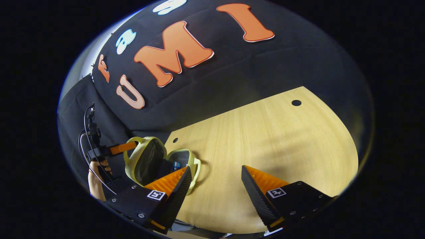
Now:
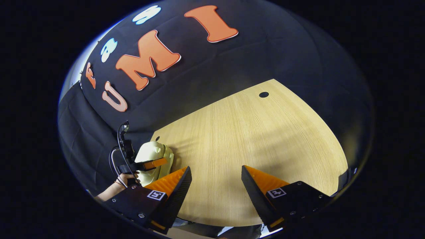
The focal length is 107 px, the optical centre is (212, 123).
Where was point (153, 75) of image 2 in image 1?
[179, 71]
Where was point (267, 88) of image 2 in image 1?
[298, 96]
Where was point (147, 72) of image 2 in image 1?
[172, 67]
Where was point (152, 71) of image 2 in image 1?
[178, 67]
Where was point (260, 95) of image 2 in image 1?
[292, 103]
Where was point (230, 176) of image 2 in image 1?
hidden
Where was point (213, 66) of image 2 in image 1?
[247, 67]
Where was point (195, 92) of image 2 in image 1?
[224, 94]
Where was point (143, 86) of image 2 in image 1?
[166, 83]
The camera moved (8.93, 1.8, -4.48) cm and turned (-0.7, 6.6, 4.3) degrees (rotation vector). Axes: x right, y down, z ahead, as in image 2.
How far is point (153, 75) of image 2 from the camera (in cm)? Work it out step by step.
Same point in image 1: (179, 71)
Lens distortion: too large to triangulate
Depth: about 48.3 cm
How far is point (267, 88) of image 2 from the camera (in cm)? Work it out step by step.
Same point in image 1: (298, 96)
Lens distortion: too large to triangulate
Depth: about 52.1 cm
